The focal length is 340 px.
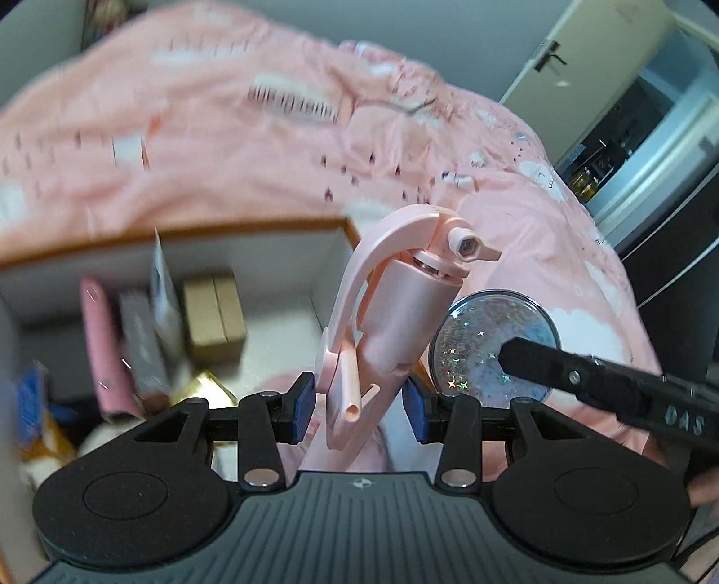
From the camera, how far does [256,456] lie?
0.065m

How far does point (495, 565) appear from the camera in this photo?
0.121 feet

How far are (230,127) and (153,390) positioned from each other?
394 millimetres

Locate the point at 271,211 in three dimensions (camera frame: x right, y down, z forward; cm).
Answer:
(-9.0, -8.6, 32.3)

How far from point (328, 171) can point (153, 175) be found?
20.1cm

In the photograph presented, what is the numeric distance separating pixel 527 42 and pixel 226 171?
2208 mm

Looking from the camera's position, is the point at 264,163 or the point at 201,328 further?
the point at 264,163

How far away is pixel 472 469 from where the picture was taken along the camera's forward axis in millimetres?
61

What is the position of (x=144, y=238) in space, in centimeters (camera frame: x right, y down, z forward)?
(-13.8, -3.7, 17.9)

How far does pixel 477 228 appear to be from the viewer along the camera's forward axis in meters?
0.415

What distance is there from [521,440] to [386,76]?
0.925 metres

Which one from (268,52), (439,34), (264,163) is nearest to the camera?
(264,163)

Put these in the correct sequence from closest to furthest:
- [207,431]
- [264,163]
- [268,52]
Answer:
[207,431], [264,163], [268,52]

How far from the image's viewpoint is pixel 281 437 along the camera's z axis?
0.303 feet

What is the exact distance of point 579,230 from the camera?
703mm

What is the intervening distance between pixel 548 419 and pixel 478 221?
0.385 m

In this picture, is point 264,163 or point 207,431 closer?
point 207,431

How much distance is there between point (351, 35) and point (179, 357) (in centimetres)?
190.4

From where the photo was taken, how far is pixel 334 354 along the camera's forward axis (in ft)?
0.384

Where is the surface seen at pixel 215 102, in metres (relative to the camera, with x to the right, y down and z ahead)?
(-0.223, -0.299, 0.414)

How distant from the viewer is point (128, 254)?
0.591ft

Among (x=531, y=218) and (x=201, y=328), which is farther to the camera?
(x=531, y=218)

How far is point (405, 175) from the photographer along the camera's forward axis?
1.598 ft
